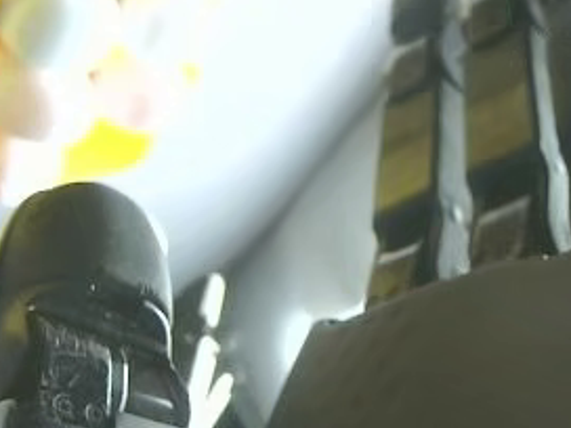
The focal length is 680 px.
Which of the surface at <122, 84> and the surface at <17, 13> is at the greater distance from the camera? Return JSON.
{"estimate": "surface at <122, 84>"}
What's the distance from my viewpoint to the surface at <32, 164> (m)? Return JSON.
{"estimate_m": 0.279}
camera to the surface at <303, 305> distance pls
(Unit: m) Return JSON.
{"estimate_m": 0.747}
